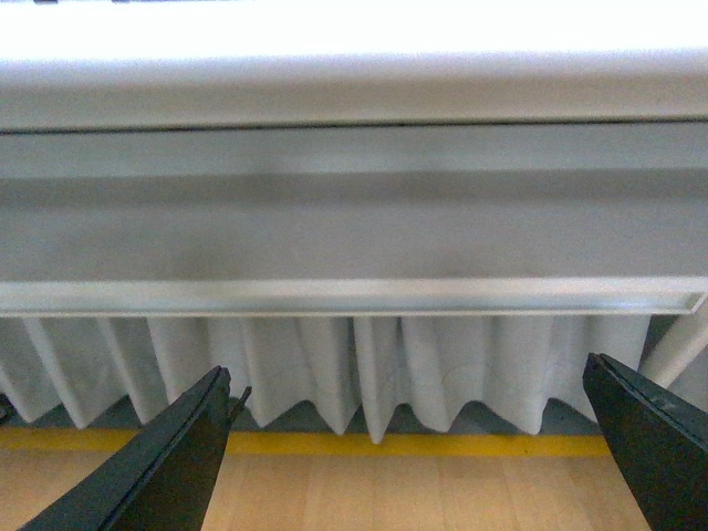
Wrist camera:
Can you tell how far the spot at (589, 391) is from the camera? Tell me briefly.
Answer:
The range from the camera to the spot at (589, 391) is 9.8 cm.
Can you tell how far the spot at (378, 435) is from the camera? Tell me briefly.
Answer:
The range from the camera to the spot at (378, 435) is 83.1 cm.
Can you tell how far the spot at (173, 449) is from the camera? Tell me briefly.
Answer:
The range from the camera to the spot at (173, 449) is 7.4 cm.
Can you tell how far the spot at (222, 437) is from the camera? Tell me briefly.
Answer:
The range from the camera to the spot at (222, 437) is 9.4 cm.
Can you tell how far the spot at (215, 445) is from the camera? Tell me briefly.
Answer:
The range from the camera to the spot at (215, 445) is 8.9 cm.
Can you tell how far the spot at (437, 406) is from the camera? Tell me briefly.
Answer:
The range from the camera to the spot at (437, 406) is 83.6 cm.
